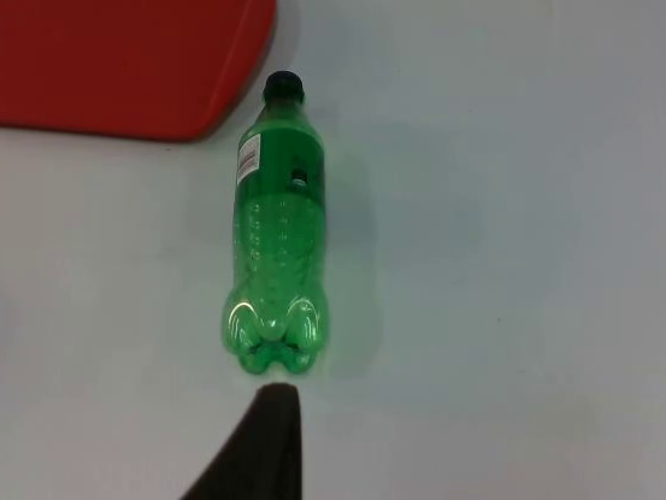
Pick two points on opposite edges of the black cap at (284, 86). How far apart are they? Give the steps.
Real span ≈ 2.8 cm
Endpoints: (265, 86), (301, 86)
Span in the image = 301 − 265 = 36 px
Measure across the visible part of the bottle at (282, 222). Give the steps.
Real span ≈ 5.6 cm
Endpoints: (234, 222), (324, 222)
Span in the image = 324 − 234 = 90 px
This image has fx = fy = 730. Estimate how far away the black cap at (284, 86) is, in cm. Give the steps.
Distance from the camera = focal length × real span ÷ span in the image = 730 × 2.8 ÷ 36 = 56.8 cm
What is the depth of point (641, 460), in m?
0.40
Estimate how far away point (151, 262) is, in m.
0.49
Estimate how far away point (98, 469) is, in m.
0.41
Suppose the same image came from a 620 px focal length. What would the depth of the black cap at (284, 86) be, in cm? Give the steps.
Distance from the camera = focal length × real span ÷ span in the image = 620 × 2.8 ÷ 36 = 48.2 cm
